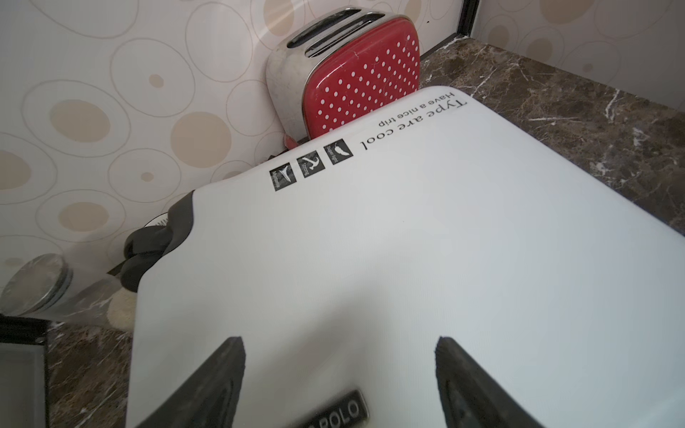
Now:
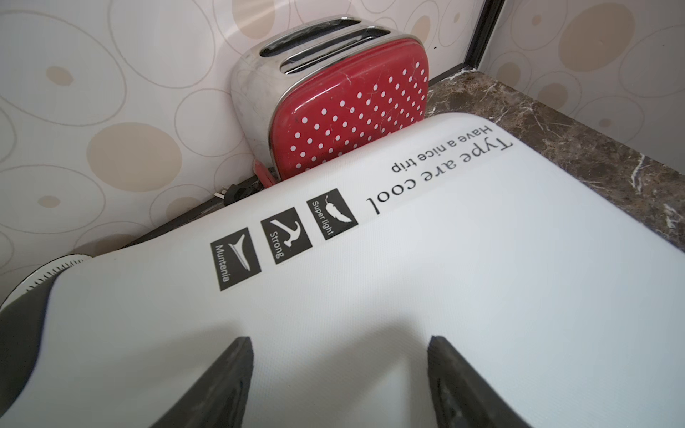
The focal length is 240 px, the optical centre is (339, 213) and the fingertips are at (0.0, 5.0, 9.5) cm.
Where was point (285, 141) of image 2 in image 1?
[313, 107]
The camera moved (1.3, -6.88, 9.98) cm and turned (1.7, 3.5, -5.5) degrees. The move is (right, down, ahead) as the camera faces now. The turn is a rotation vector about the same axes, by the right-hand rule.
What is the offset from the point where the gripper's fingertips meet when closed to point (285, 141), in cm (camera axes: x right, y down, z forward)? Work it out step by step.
Same point in image 1: (313, 107)
Lens distortion: small, but non-square pixels can throw off triangulation
Depth ~ 26.2 cm
Right of the camera ~ -6.0 cm
Down from the camera ~ -7.4 cm
Offset = (right, down, depth) - fingertips = (-6.0, -7.4, 26.2) - (0.0, 5.0, 9.5) = (-6.0, -12.4, 16.7) cm
If I closed now, would that point be between the fingertips? no
